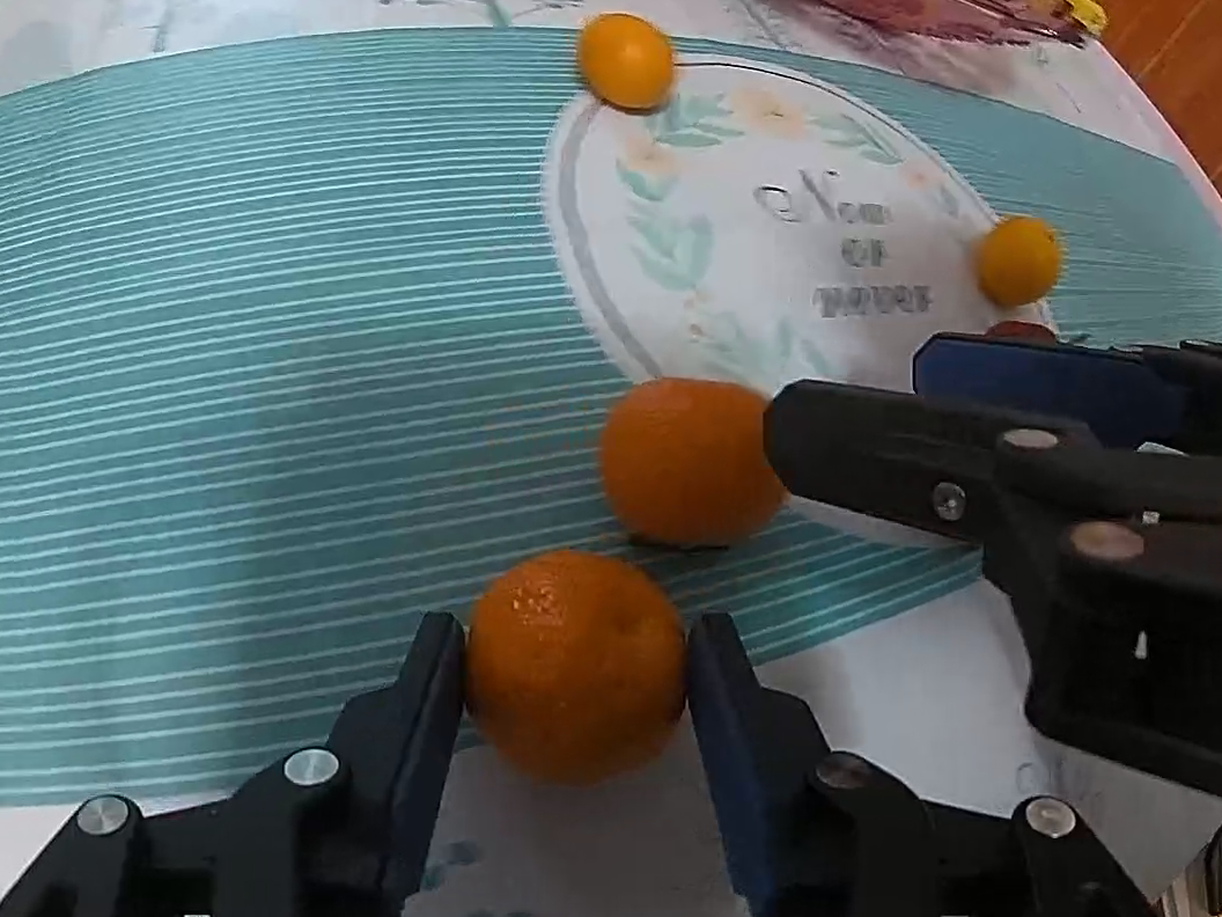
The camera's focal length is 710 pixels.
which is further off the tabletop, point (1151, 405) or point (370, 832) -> point (1151, 405)
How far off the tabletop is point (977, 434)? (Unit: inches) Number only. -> 3.2
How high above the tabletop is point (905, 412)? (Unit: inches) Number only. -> 2.9
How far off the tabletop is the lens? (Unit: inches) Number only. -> 5.6
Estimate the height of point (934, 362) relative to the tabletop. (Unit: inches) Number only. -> 1.9
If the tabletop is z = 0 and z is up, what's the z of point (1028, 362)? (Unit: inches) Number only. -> 2.5
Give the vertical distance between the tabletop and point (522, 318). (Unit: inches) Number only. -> 0.0
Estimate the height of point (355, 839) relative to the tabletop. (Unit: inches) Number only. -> 2.3
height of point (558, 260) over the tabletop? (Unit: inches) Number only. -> 0.0
